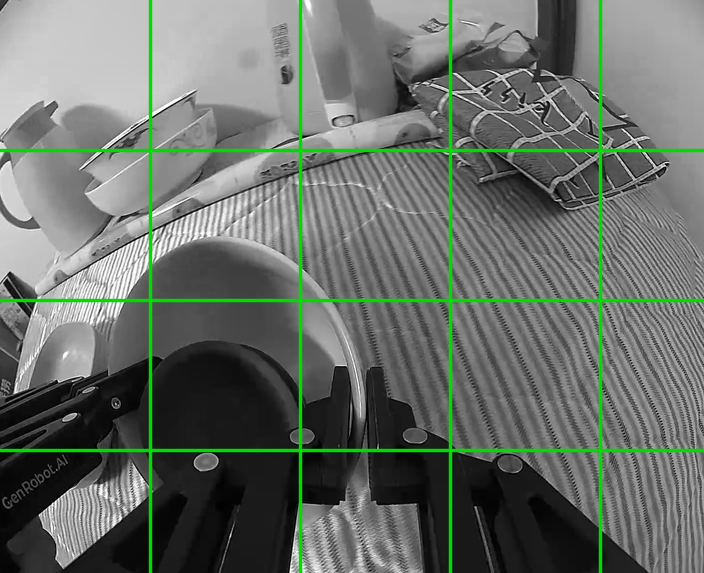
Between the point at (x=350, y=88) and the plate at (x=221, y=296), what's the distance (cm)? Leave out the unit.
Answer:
24.1
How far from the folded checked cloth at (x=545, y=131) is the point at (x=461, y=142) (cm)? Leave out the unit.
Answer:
8.5
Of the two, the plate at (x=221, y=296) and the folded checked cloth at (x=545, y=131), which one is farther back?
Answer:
folded checked cloth
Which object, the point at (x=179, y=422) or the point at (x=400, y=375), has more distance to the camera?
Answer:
point at (x=400, y=375)
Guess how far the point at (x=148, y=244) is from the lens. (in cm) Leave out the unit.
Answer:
28.4
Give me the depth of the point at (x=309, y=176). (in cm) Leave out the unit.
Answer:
28.9
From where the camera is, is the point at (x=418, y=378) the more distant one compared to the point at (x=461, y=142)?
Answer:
no
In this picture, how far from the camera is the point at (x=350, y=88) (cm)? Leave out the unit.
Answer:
25.9
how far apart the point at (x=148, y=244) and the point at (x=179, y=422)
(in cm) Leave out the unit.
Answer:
25.6
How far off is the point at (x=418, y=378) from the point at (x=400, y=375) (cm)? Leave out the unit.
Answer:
1.0
